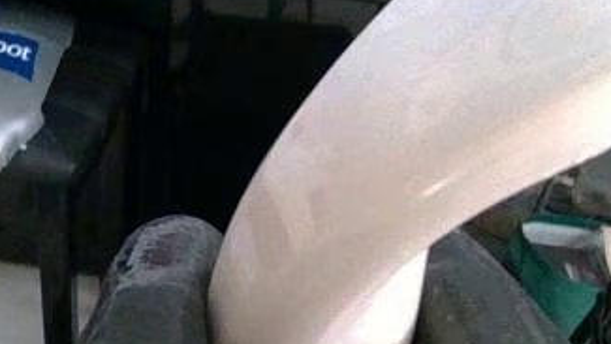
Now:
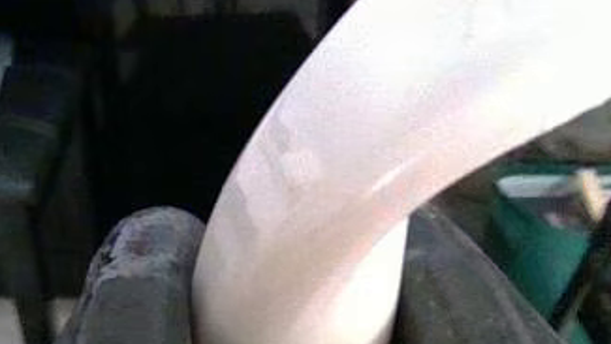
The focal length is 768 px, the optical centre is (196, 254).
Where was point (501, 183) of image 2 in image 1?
[524, 227]
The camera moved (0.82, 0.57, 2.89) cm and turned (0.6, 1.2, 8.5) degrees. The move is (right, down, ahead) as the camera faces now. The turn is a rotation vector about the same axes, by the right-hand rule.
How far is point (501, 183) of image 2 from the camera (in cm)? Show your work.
Same point in image 1: (524, 227)
Lens distortion: small
Corrected for the turn = (524, 227) rotated by (-0.6, -1.2, -8.5) degrees = (498, 189)
Disparity in y = 189 - 183 = 6 px, too small to triangulate
Depth ≈ 99.7 cm
